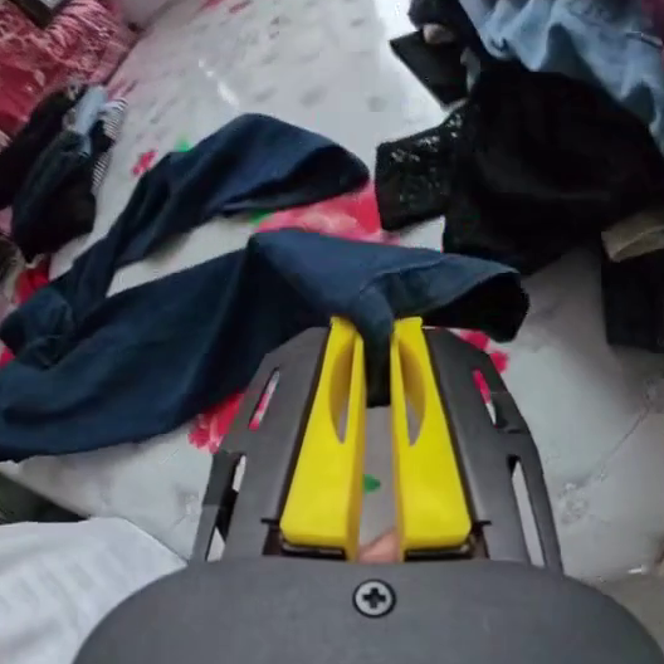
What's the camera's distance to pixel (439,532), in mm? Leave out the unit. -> 58
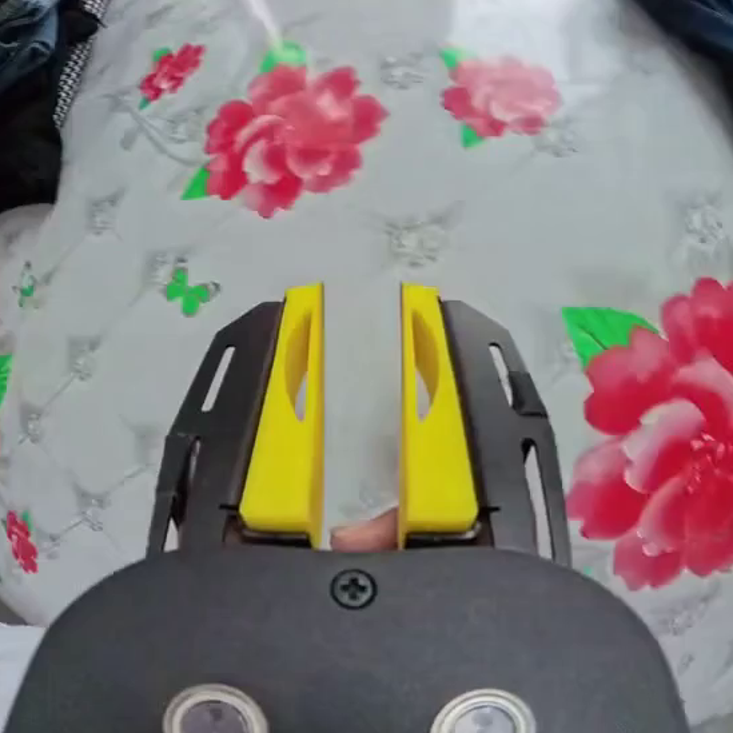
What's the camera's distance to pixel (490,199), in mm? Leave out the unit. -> 215
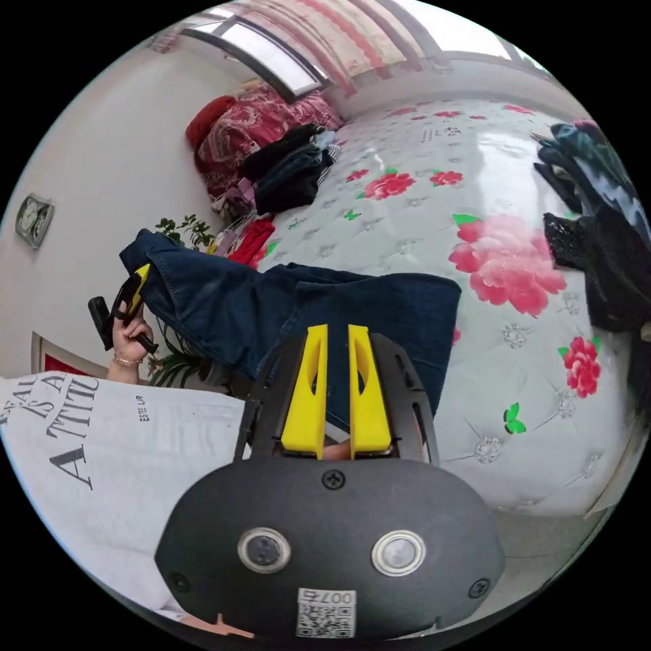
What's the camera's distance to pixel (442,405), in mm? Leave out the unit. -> 210
